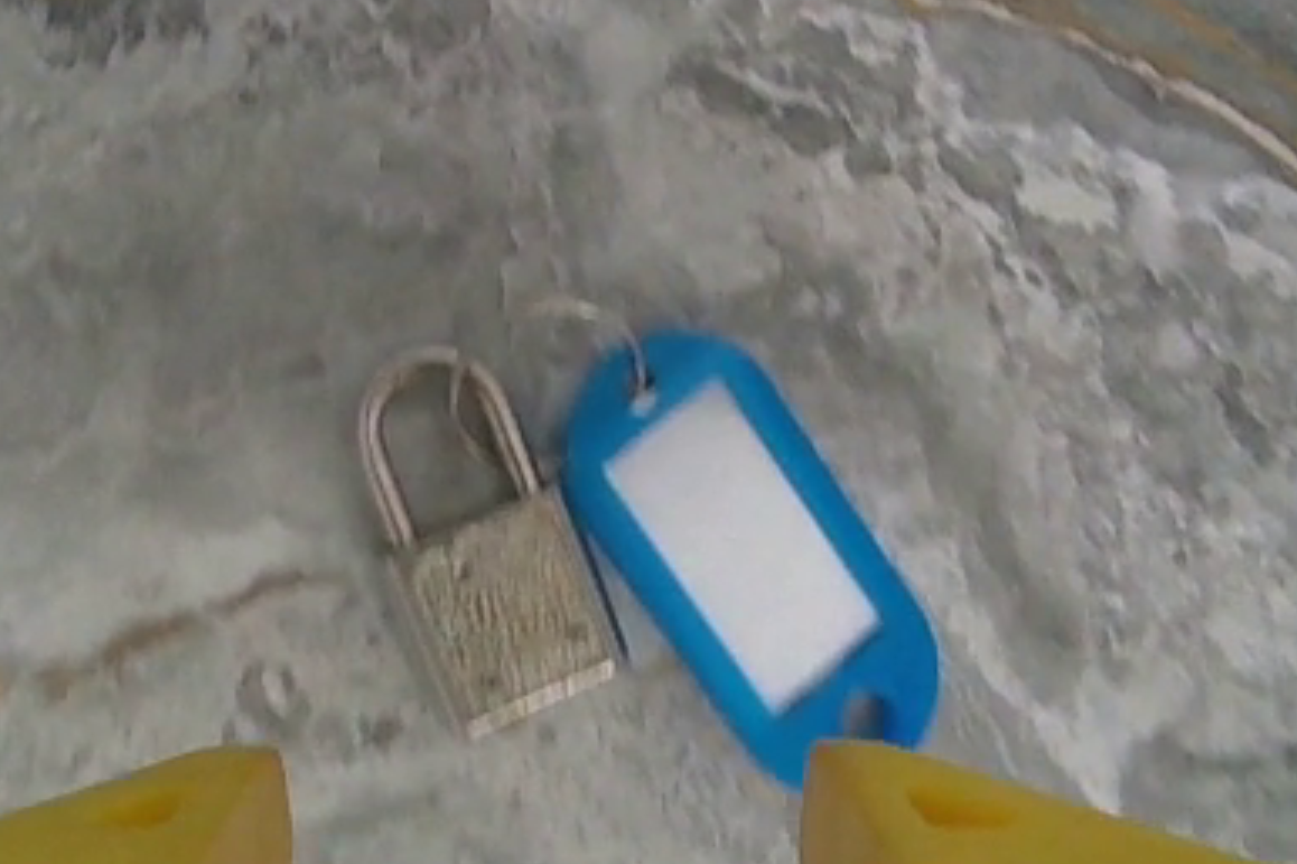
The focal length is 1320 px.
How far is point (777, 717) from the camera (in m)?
0.124
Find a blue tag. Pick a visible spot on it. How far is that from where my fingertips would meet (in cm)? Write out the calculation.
Where the fingertips would meet: at (542, 821), depth ≈ 9.3 cm
Blue tag: at (703, 492), depth ≈ 12.3 cm
Forward = object depth - fingertip depth = 12.3 - 9.3 = 3.0 cm
Right of the fingertips ≈ 1.5 cm
Down from the fingertips ≈ -1.9 cm
Total distance = √(forward² + right² + down²) = √(3.0² + 1.5² + (-1.9)²) = 3.9 cm
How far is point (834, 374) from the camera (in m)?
0.127
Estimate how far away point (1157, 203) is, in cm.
13.2
